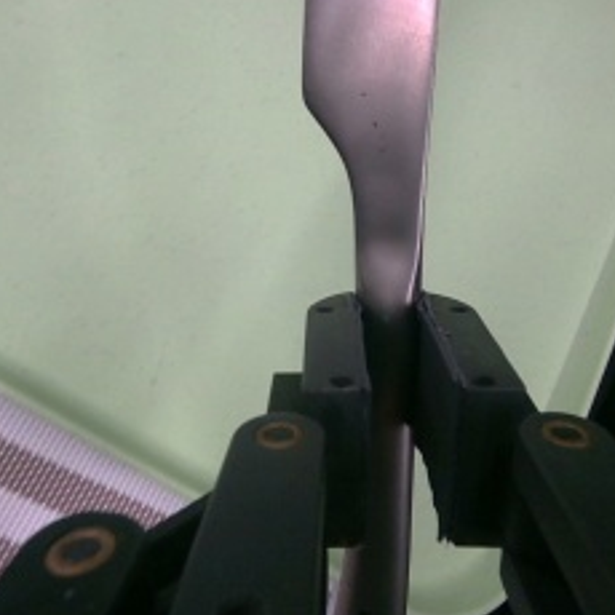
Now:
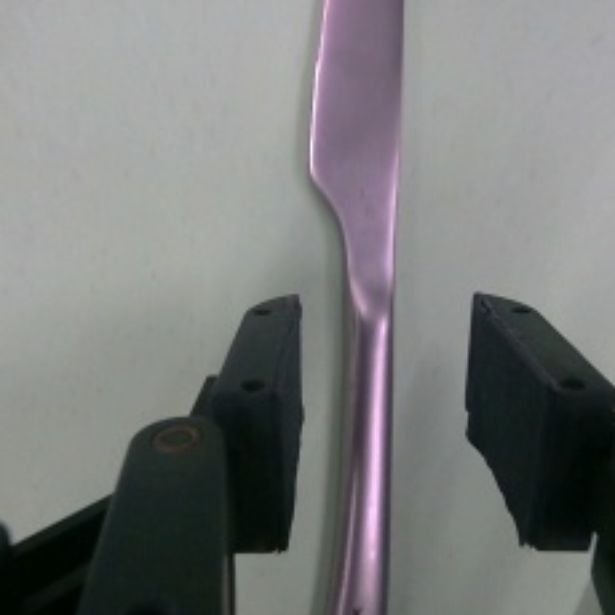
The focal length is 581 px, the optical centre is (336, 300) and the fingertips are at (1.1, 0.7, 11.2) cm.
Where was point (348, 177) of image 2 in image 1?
[357, 105]
